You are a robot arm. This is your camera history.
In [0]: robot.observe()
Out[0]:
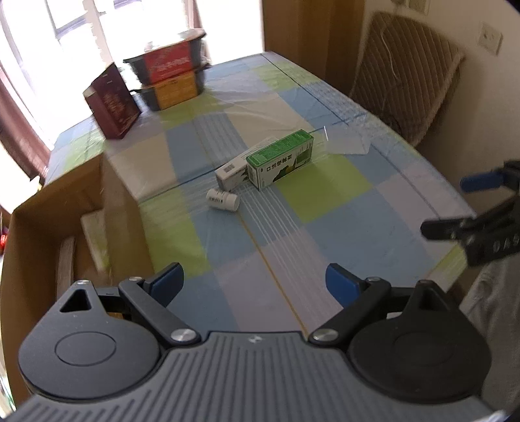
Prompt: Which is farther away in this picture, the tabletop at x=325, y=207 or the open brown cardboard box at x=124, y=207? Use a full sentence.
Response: Between the tabletop at x=325, y=207 and the open brown cardboard box at x=124, y=207, the one lying at greater depth is the tabletop.

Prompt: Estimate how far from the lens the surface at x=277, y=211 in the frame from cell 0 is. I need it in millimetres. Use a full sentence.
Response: Measured from the camera, the surface at x=277, y=211 in the frame from cell 0 is 362 mm away.

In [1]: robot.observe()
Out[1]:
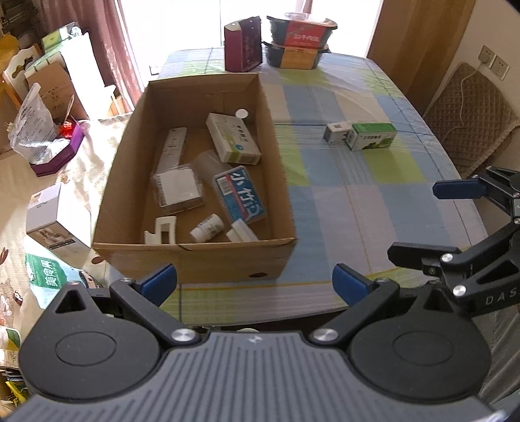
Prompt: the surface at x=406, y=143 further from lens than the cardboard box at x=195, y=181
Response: yes

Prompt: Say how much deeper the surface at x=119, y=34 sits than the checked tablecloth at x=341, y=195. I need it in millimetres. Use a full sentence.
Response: The range offset of the surface at x=119, y=34 beyond the checked tablecloth at x=341, y=195 is 647 mm.

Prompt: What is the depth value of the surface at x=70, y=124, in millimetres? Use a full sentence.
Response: The depth of the surface at x=70, y=124 is 787 mm.

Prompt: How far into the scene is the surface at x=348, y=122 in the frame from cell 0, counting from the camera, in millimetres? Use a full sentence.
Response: By my estimate, the surface at x=348, y=122 in the frame from cell 0 is 476 mm from the camera.

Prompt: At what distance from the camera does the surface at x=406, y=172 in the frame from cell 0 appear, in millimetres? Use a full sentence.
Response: By my estimate, the surface at x=406, y=172 in the frame from cell 0 is 387 mm from the camera.

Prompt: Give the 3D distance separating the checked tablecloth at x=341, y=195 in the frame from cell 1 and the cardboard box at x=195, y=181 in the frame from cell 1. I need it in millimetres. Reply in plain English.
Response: Straight-line distance, the checked tablecloth at x=341, y=195 in the frame from cell 1 to the cardboard box at x=195, y=181 in the frame from cell 1: 253 mm.

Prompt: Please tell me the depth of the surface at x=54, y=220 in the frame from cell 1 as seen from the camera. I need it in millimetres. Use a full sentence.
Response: Looking through the camera, the surface at x=54, y=220 in the frame from cell 1 is about 449 mm away.

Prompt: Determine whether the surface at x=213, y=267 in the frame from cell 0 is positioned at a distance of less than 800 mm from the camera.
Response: yes

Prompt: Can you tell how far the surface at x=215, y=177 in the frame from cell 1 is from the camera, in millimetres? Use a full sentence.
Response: Looking through the camera, the surface at x=215, y=177 in the frame from cell 1 is about 347 mm away.

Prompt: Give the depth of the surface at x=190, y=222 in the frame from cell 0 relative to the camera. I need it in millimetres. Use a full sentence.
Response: The distance from the camera to the surface at x=190, y=222 in the frame from cell 0 is 362 mm.

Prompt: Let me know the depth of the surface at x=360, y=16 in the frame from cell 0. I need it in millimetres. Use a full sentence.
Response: The depth of the surface at x=360, y=16 in the frame from cell 0 is 722 mm.

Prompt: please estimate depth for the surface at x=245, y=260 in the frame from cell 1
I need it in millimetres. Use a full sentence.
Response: The camera is separated from the surface at x=245, y=260 in the frame from cell 1 by 250 mm.

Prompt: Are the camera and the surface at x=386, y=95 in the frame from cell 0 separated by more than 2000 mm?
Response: no

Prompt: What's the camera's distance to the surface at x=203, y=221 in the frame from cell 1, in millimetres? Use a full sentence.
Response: The surface at x=203, y=221 in the frame from cell 1 lies at roughly 349 mm from the camera.

